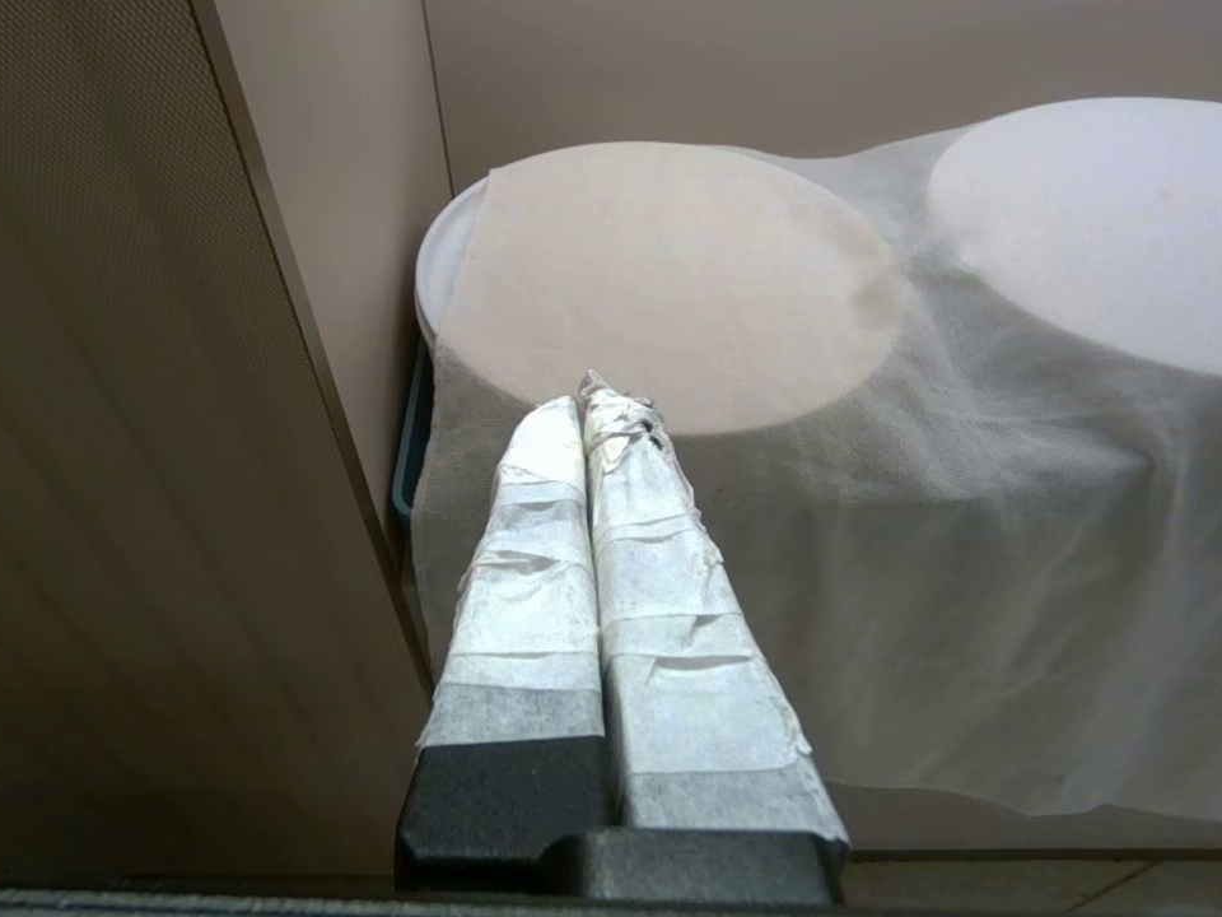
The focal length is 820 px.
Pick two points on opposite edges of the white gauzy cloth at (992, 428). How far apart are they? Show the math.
Real size ≈ 39.1 cm
Endpoints: (992, 144), (992, 800)
Size in pixels = 800 - 144 = 656 px
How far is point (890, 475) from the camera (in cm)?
34.6
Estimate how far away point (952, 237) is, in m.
0.408
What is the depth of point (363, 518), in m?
0.336
